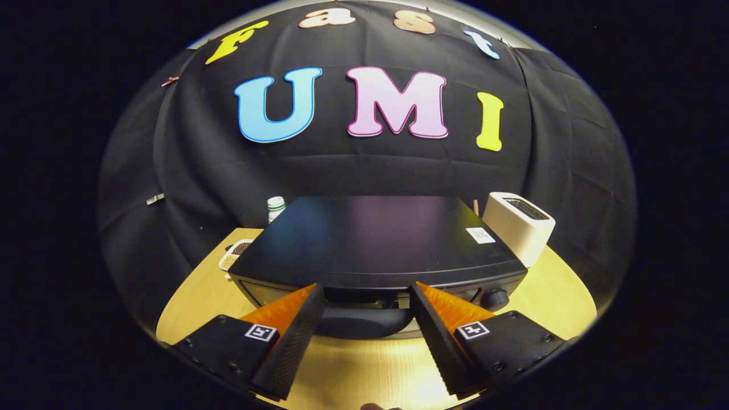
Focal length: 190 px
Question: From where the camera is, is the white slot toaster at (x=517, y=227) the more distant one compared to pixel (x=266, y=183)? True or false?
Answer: False

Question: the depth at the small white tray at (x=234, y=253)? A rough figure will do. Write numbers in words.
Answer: Four hundred eighteen millimetres

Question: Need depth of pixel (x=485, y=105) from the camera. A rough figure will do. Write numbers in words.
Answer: Five hundred sixty-eight millimetres

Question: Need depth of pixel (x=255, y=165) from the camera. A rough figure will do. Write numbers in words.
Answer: Five hundred ninety-three millimetres

